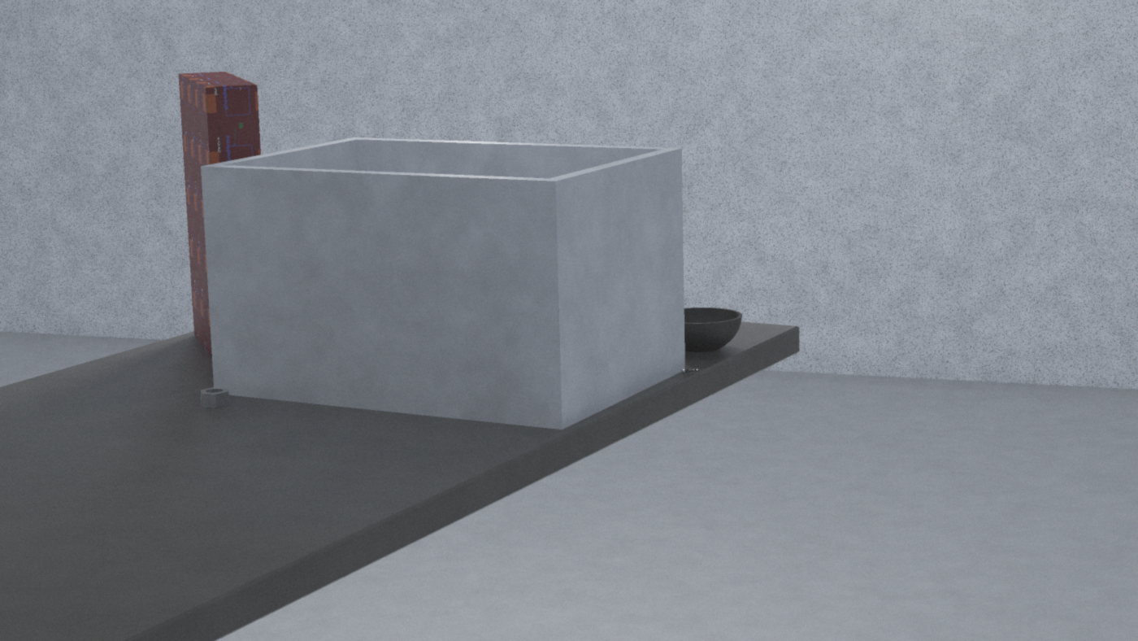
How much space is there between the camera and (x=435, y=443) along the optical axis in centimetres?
178.5

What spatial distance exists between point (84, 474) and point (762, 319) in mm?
3665

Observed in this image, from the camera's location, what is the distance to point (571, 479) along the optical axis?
14.143 feet

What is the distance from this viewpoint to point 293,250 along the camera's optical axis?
1923mm

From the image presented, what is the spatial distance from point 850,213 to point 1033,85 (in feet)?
1.78

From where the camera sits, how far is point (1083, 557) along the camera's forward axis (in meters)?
3.71

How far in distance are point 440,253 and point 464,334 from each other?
76 mm

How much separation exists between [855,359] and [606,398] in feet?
11.08

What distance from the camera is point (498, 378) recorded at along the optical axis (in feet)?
6.05

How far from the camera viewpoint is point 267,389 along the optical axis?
1.97m

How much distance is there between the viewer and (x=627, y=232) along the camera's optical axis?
1912 mm

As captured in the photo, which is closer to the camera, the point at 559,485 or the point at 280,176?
the point at 280,176

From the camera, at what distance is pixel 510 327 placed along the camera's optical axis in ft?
6.00

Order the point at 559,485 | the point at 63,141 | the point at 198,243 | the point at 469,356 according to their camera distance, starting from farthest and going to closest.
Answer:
1. the point at 63,141
2. the point at 559,485
3. the point at 198,243
4. the point at 469,356

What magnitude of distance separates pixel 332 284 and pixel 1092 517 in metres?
2.41

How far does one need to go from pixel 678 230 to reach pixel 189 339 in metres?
0.59

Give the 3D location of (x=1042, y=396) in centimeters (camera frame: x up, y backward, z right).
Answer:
(-18.1, -493.2, 112.8)

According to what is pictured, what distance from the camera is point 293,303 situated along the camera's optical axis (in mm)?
1934

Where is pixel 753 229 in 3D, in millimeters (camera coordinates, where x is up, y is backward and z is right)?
(229, -5228, 467)

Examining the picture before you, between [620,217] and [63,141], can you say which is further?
[63,141]

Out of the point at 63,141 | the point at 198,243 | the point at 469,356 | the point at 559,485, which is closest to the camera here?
the point at 469,356

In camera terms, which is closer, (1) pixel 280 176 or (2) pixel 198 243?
(1) pixel 280 176

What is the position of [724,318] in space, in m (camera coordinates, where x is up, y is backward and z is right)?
(0.002, -2.170, 0.163)
